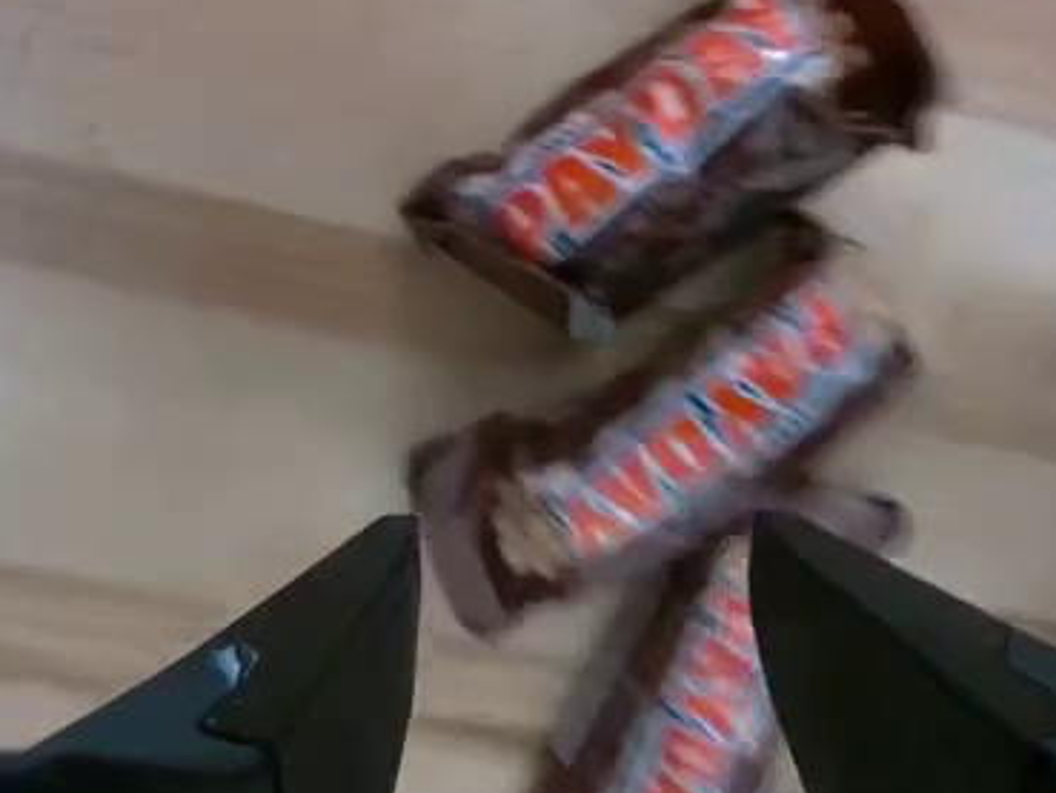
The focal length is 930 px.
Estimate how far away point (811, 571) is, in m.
0.088
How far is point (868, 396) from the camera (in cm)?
15.4
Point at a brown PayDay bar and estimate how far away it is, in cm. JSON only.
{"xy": [782, 81], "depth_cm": 13.5}
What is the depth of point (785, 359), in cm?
14.7
